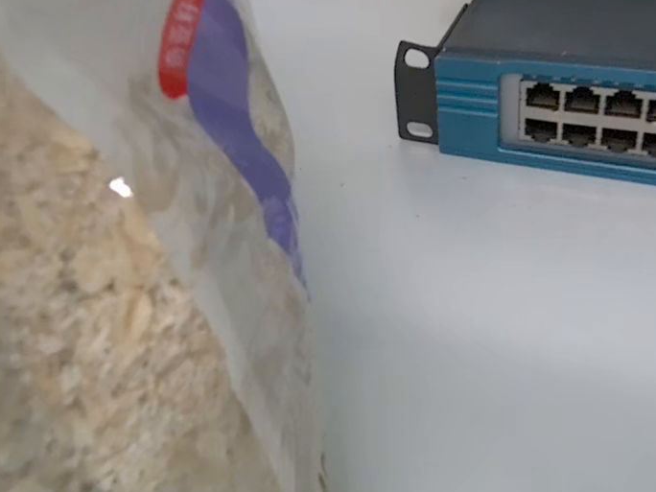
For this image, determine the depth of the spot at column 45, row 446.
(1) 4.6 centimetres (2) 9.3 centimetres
2
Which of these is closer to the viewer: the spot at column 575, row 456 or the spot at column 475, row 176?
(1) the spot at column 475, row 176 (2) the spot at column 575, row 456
2
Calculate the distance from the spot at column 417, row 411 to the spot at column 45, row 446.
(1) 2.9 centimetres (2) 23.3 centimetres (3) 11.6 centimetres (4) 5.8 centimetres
3
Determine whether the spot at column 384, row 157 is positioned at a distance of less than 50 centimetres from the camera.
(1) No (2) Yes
2
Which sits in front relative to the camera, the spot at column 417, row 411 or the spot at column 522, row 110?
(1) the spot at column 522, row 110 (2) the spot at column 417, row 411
2
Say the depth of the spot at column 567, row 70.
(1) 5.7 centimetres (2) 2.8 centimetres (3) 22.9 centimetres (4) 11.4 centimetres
3
